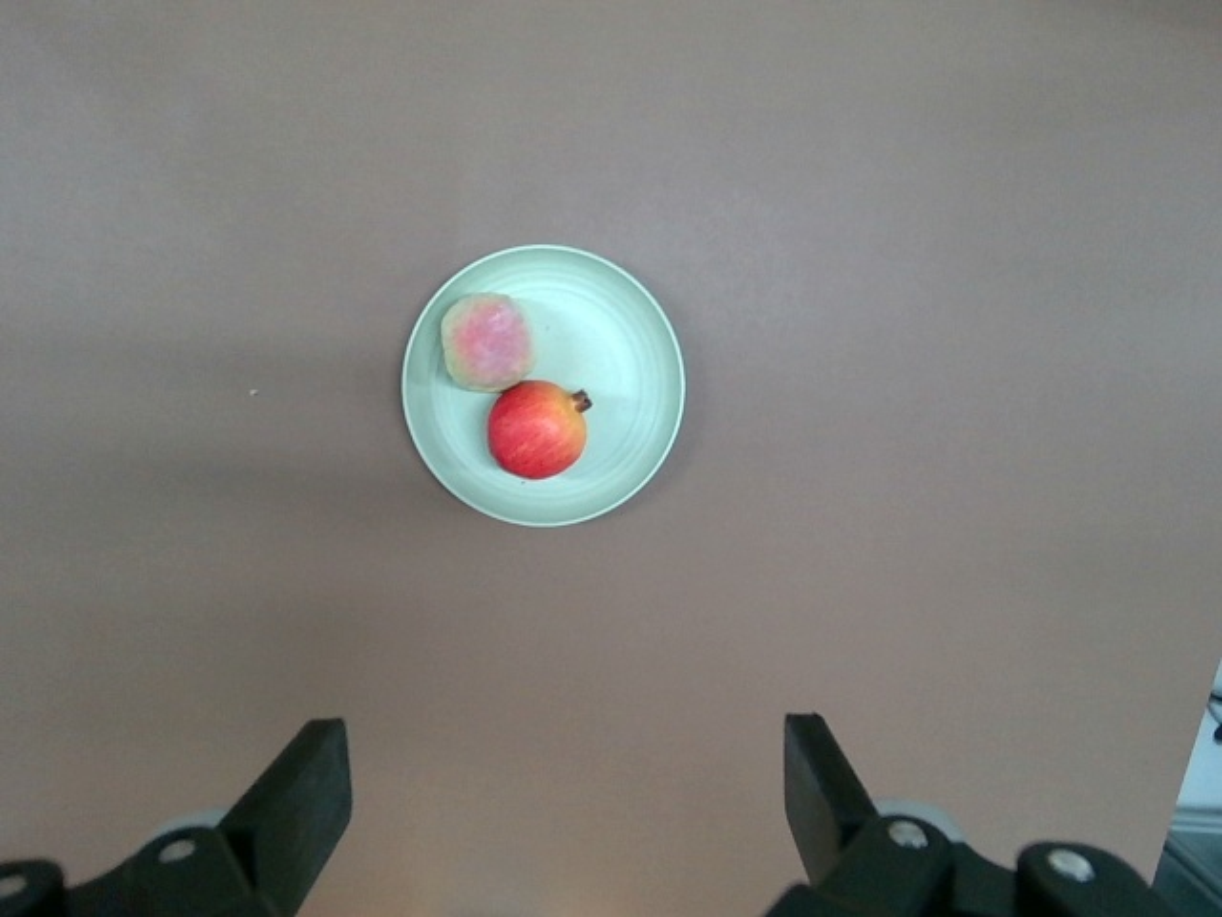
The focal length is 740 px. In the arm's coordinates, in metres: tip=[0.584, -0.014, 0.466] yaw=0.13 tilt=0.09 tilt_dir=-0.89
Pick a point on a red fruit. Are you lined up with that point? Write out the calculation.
Red fruit: pixel (537, 425)
Spot straight below the gripper: (572, 437)
Error right in the image ≈ -0.027 m
Error up in the image ≈ 0.012 m
Image right, in the arm's axes = (cos(yaw), sin(yaw)) = (cos(0.13), sin(0.13)) = (0.992, 0.130)
Image up, in the arm's axes = (-sin(yaw), cos(yaw)) = (-0.130, 0.992)
Move = error right × image right + error up × image up = -0.027 × (0.992, 0.130) + 0.012 × (-0.130, 0.992) = (-0.028, 0.008) m
Target = tip + move = (0.584, -0.014) + (-0.028, 0.008) = (0.556, -0.006) m
Distance to move = √((-0.028)² + 0.008²) = 0.029 m
Lined up (within 0.02 m)? 0.029 ≥ 0.02, so no
